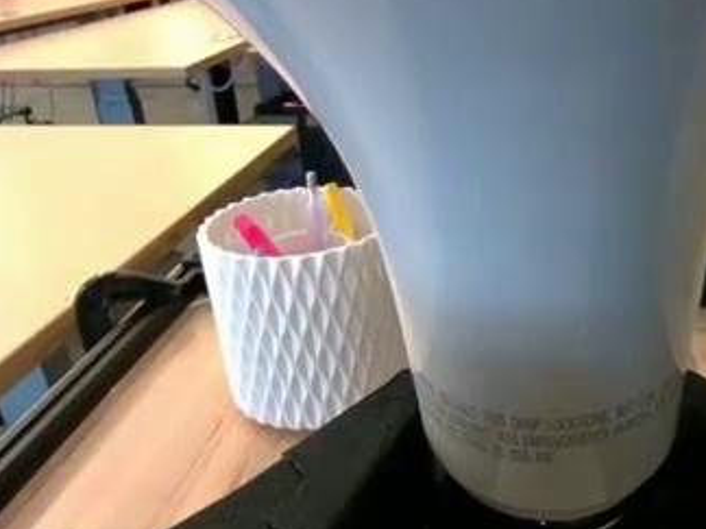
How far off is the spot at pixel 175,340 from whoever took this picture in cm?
The depth is 57.2 cm.

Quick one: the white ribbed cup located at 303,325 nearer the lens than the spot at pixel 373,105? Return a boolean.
false

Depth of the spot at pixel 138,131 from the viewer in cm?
Its depth is about 119.2 cm.

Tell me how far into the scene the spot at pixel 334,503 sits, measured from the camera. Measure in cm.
Around 6.4 cm.

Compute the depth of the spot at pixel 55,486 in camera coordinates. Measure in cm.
I'd say 44.4 cm.

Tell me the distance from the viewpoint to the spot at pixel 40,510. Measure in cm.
It's 42.7 cm away.

